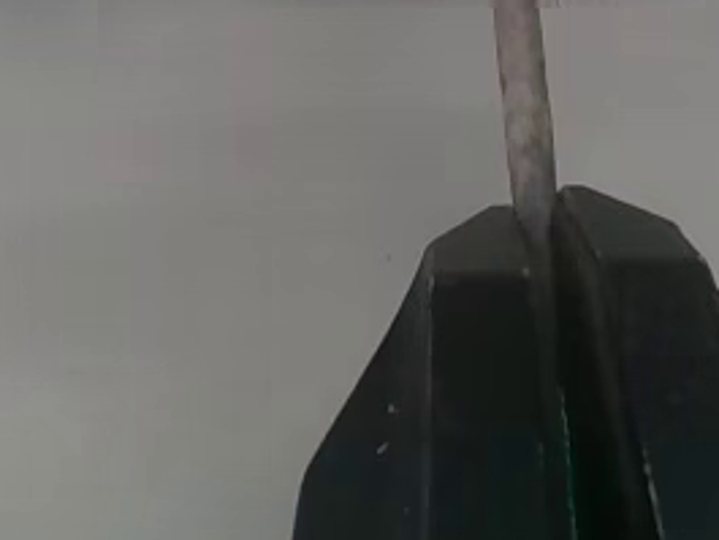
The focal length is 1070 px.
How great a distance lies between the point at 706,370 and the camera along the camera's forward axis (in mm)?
69

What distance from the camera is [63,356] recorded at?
0.139 metres

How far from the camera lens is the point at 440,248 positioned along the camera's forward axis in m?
0.086

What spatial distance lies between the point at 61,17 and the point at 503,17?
3.20 inches

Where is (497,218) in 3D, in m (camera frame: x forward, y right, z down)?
(0.092, 0.012, -0.005)

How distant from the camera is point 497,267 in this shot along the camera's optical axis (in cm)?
8.0

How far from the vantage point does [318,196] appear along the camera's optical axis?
0.479 ft

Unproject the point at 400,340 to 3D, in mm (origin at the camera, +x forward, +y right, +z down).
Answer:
(78, 3, 5)

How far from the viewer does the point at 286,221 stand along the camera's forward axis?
145mm

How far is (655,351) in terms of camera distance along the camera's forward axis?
70 millimetres

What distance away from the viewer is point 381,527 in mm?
65

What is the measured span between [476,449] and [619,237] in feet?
0.078

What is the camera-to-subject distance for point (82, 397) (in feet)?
0.448

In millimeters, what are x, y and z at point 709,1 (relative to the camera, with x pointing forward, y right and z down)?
(157, 54, -41)
